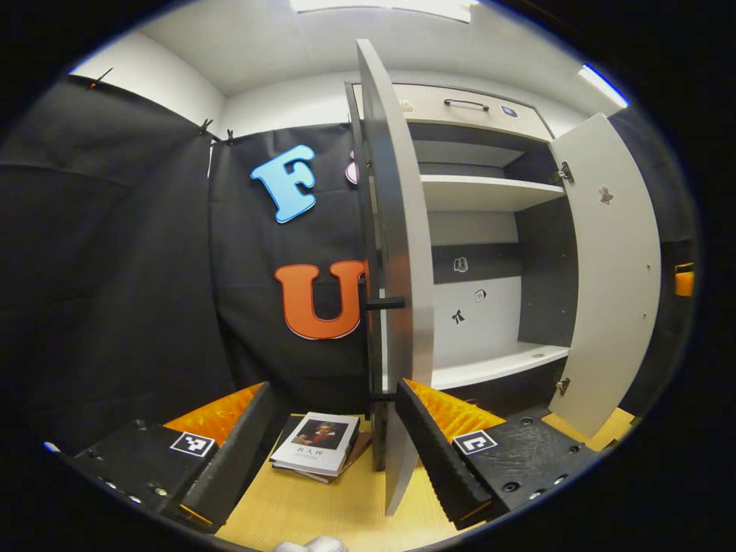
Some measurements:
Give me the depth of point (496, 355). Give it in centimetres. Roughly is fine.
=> ~59 cm
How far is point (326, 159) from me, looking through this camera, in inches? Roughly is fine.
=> ~35 in
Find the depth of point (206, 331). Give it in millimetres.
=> ~767 mm
